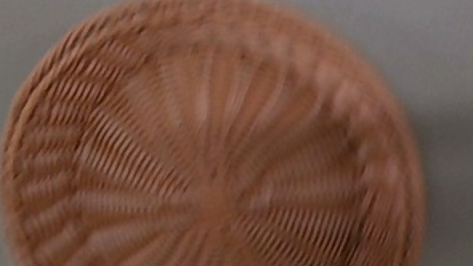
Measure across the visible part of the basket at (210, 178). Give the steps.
Physical size: about 28.6 cm
Opposite edges: (0, 197), (422, 197)
Size in the image = 422 - 0 = 422 px
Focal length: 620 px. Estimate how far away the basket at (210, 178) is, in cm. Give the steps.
Depth = focal length * physical size / size in the image = 620 * 28.6 / 422 = 42.0 cm
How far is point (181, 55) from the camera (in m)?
0.431
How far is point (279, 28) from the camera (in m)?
0.380
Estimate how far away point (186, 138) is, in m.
0.450
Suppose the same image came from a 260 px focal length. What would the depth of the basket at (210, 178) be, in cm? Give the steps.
Depth = focal length * physical size / size in the image = 260 * 28.6 / 422 = 17.6 cm
